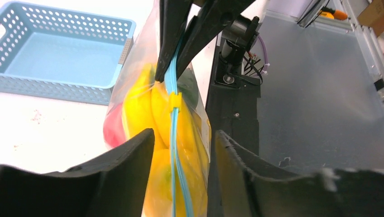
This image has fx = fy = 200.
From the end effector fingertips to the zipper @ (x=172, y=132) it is 10 millimetres.
